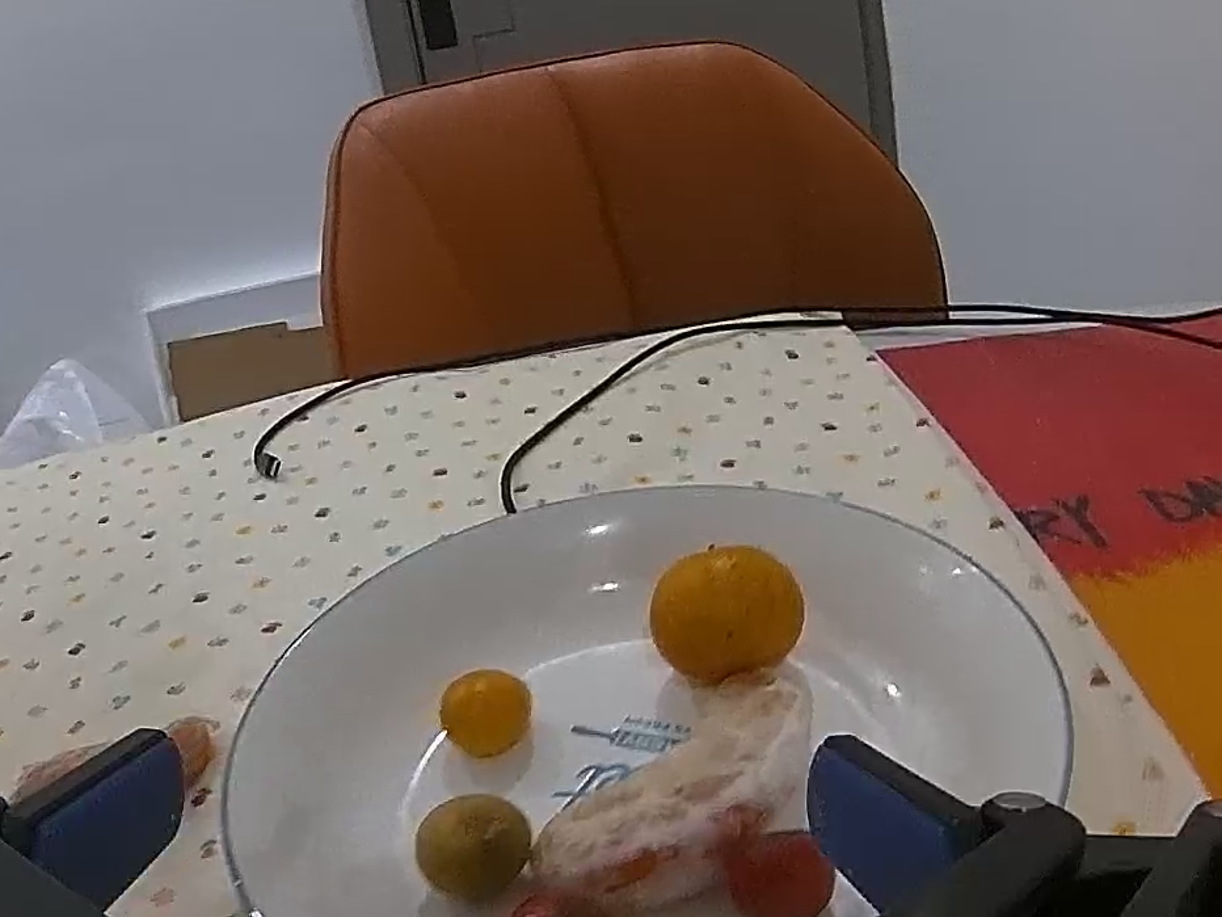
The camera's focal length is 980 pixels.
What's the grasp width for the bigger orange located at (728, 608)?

My estimate is 0.04 metres.

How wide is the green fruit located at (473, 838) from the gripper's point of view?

Something like 0.03 metres.

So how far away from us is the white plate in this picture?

Roughly 0.25 metres.

